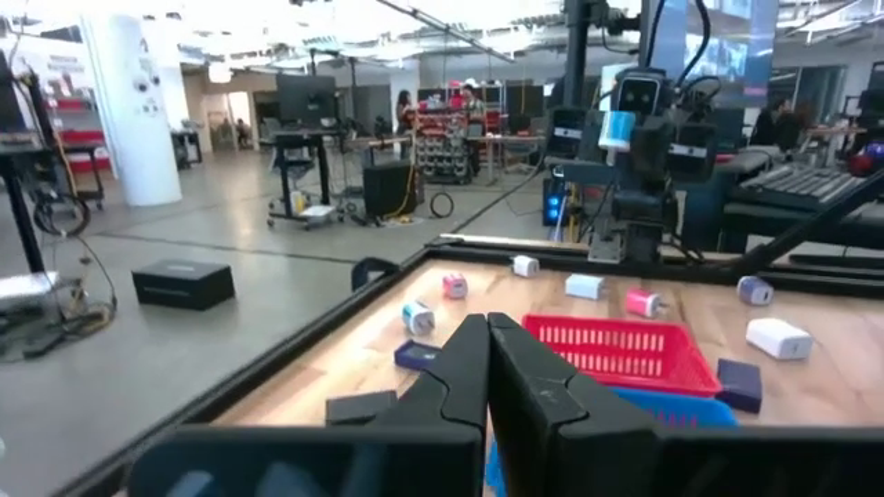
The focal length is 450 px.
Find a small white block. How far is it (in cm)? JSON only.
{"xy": [781, 338], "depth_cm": 46.5}
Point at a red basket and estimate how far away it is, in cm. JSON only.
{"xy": [637, 354], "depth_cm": 43.7}
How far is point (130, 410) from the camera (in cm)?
173.2
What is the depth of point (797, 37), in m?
3.990
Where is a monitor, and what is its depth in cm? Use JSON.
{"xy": [305, 91], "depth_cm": 372.5}
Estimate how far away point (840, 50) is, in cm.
390.9
